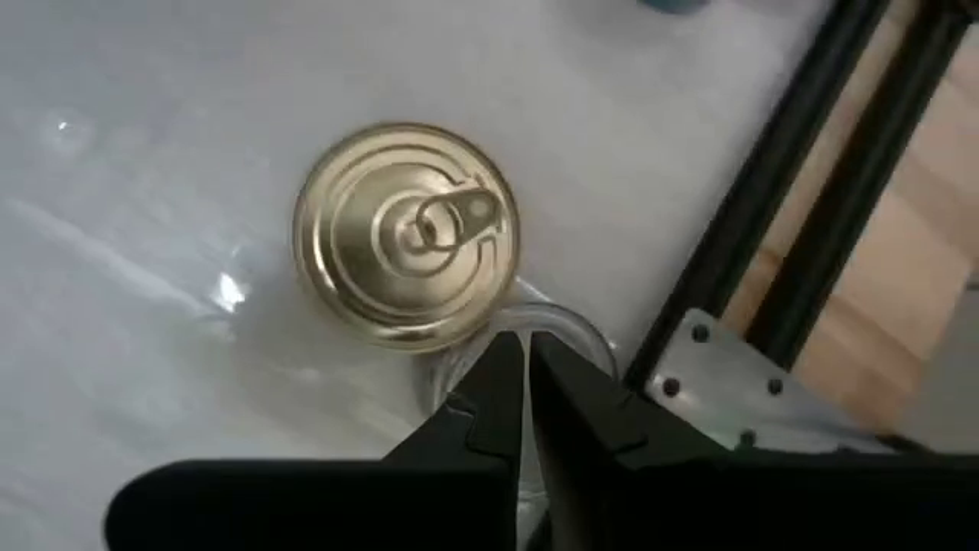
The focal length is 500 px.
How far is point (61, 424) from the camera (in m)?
0.20
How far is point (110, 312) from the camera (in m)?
0.21
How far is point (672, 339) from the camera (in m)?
0.26
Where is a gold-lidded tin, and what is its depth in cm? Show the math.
Position in the image: (406, 224)
Endpoints: (321, 159), (496, 307)
Size in pixels = sqrt((496 - 321)^2 + (307 - 159)^2) = 229 px
Actual size: about 10.6 cm
Depth = focal length * actual size / size in pixels = 500 * 10.6 / 229 = 23.1 cm
